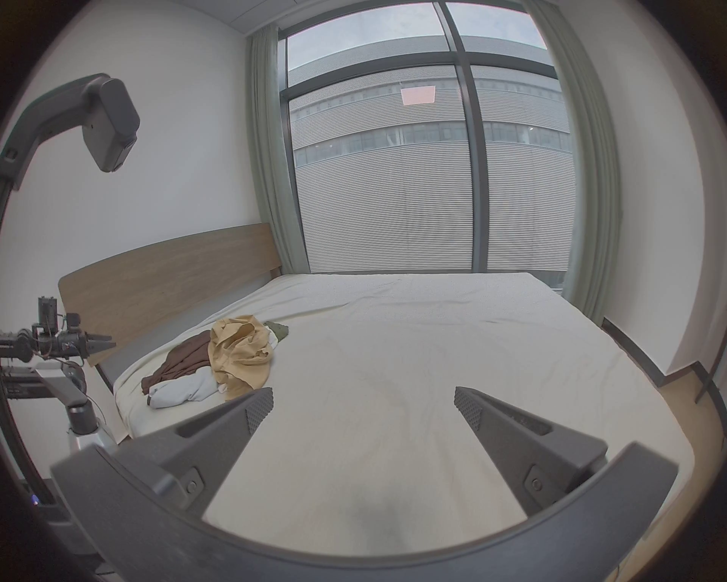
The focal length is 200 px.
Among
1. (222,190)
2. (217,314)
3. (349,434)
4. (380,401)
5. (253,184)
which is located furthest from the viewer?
(253,184)

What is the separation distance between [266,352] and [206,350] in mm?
281

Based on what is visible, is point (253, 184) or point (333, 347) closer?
point (333, 347)

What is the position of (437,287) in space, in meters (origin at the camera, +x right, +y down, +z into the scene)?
(0.411, -0.026, 1.040)

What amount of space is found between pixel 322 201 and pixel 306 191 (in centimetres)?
17.5

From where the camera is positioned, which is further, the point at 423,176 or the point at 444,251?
the point at 444,251

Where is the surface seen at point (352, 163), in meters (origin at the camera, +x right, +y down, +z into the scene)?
(-0.075, -0.977, 1.329)

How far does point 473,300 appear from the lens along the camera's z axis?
2.776 ft

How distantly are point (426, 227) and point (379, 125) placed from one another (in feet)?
2.77

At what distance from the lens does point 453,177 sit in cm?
118.6

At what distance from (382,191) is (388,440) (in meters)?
1.46

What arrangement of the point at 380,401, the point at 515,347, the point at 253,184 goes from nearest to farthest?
1. the point at 380,401
2. the point at 515,347
3. the point at 253,184

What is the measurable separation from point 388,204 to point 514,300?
41.45 inches

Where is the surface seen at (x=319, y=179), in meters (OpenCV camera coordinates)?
(-0.347, -0.911, 1.437)

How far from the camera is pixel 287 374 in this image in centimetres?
54.0

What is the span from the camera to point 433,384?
0.45m

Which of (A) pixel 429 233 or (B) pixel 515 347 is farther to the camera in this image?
(A) pixel 429 233

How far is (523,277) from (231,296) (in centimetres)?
193.2

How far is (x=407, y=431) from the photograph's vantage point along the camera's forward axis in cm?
33.9

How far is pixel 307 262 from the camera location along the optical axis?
1.59 meters

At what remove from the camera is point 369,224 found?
147.1 cm

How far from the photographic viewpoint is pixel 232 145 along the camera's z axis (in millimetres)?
1112

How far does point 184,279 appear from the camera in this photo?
0.85m
